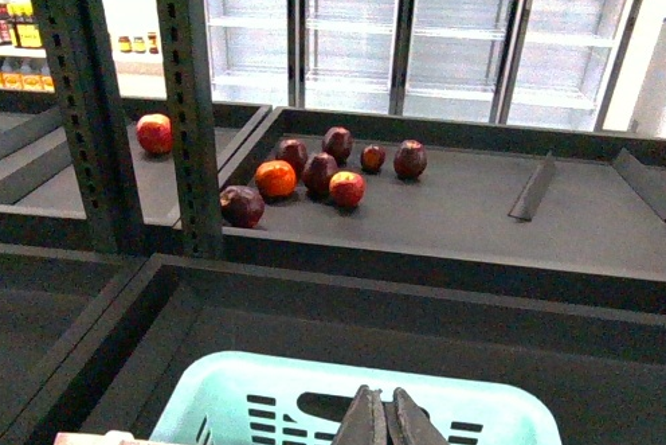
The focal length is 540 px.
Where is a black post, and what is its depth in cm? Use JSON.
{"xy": [176, 20], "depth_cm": 60.9}
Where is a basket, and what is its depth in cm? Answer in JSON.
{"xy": [235, 399], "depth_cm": 43.4}
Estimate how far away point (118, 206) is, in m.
0.794
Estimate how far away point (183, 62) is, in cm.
63.4
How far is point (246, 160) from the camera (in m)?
1.157
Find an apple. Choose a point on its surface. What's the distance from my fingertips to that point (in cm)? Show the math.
Where the fingertips would meet: pixel (379, 401), depth ~ 10.2 cm
Apple: pixel (347, 184), depth ~ 110.5 cm
Ahead = object depth - fingertip depth = 110.5 - 10.2 = 100.3 cm
Right of the fingertips ~ 2.1 cm
Down from the fingertips ~ -23.5 cm
Distance = sqrt(ahead**2 + right**2 + down**2) = sqrt(100.3**2 + 2.1**2 + (-23.5)**2) = 103.0 cm
